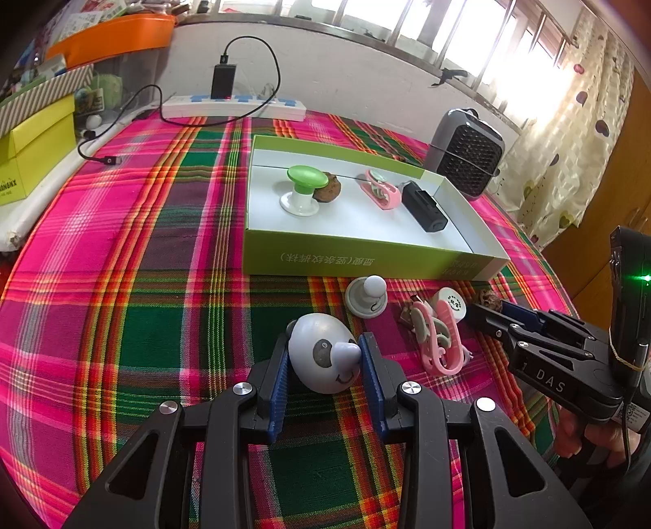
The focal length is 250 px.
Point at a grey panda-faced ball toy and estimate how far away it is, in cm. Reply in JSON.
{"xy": [324, 351], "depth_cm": 10.3}
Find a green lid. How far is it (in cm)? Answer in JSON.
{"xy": [308, 179], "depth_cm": 17.7}
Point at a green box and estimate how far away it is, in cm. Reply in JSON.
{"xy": [453, 252], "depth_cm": 16.6}
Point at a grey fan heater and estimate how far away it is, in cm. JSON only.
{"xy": [462, 134], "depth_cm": 26.8}
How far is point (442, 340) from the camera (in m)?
0.14
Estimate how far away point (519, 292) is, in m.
0.23
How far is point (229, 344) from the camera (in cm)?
11.9
